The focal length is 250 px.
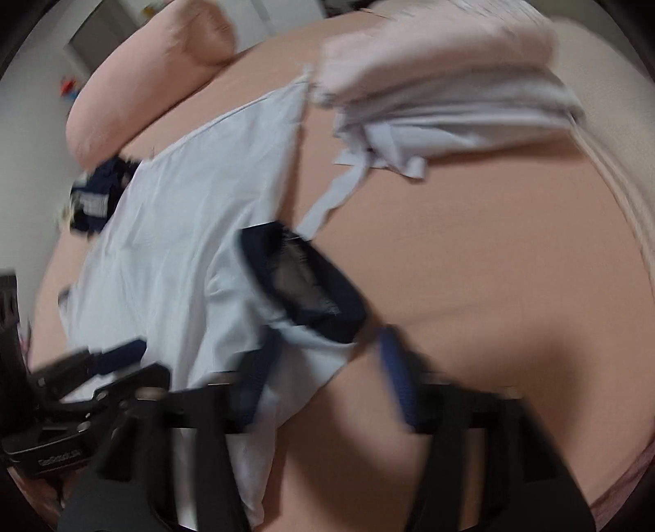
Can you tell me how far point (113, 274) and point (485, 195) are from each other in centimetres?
43.3

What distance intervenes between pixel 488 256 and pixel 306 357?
4.81 inches

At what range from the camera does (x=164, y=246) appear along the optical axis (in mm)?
234

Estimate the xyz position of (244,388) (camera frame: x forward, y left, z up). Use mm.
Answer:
(81, 30, -42)

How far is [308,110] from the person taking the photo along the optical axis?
0.261 meters

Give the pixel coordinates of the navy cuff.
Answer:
[310,286]

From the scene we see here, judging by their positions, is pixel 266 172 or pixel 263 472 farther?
pixel 266 172

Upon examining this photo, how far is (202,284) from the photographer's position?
18.3cm

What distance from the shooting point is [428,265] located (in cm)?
14.0

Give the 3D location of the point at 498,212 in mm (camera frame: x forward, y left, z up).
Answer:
(138, -115, 41)

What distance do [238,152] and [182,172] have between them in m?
0.110

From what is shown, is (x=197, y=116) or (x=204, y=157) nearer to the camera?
(x=204, y=157)

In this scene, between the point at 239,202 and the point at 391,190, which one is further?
the point at 239,202

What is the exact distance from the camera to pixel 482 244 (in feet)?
0.438

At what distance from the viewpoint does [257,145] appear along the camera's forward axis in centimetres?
25.5

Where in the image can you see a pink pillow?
(143, 82)

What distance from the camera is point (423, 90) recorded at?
13.8 cm

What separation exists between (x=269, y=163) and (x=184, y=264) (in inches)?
4.98

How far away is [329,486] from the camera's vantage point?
0.102 meters
